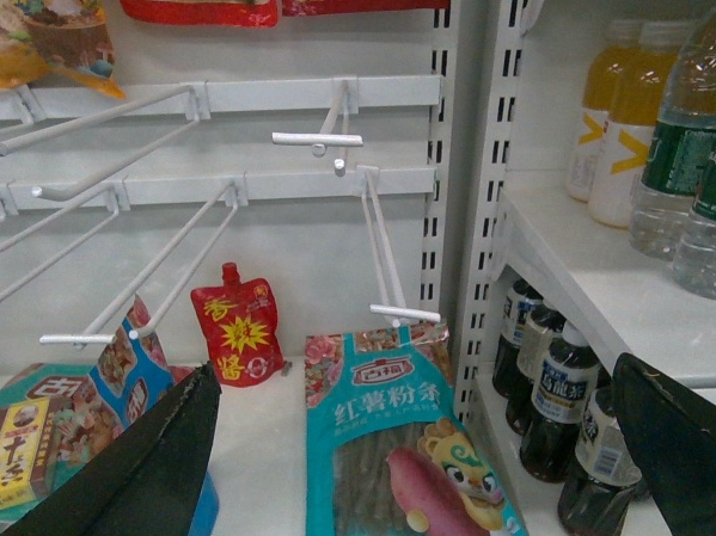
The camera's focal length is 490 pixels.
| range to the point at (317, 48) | 19.5in |
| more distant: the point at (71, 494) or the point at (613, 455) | the point at (613, 455) |
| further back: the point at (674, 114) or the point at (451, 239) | the point at (451, 239) |
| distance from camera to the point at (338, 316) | 26.3in |
